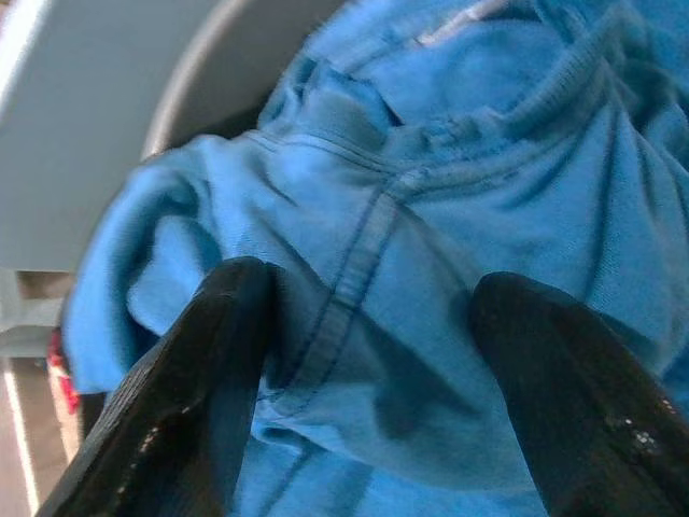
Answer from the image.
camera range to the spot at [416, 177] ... 11.8 cm
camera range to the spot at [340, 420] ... 9.6 cm
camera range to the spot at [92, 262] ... 12.6 cm
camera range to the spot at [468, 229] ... 11.5 cm
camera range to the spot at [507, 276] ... 9.6 cm
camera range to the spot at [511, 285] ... 9.2 cm
